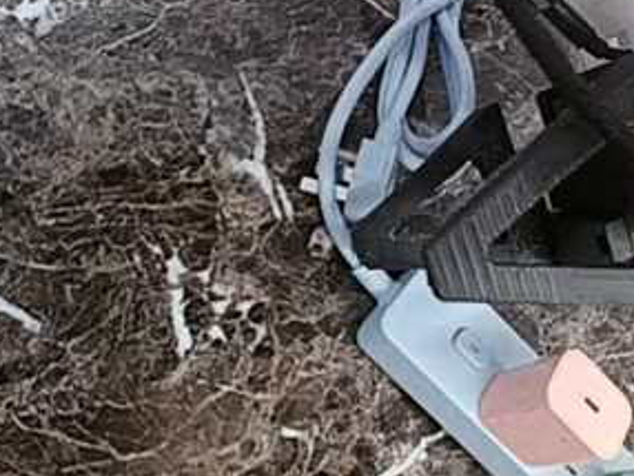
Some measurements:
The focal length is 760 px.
- Depth check: which is nearer the camera, the spot at pixel [581, 5] or the spot at pixel [275, 211]?
[A] the spot at pixel [275, 211] [B] the spot at pixel [581, 5]
- B
- How far back from the lens is the spot at pixel [185, 284]?
[A] 157 mm [B] 85 mm [C] 292 mm
- C
- How much distance separates the camera from the spot at pixel [386, 322]?
[A] 293 mm [B] 1166 mm [C] 584 mm
- A
- closest to cam between the spot at pixel [56, 355] and the spot at pixel [329, 142]?
[A] the spot at pixel [329, 142] [B] the spot at pixel [56, 355]
- B
- I'm checking: the spot at pixel [522, 437] further than 100 mm from the camera?
[A] No [B] Yes
- B
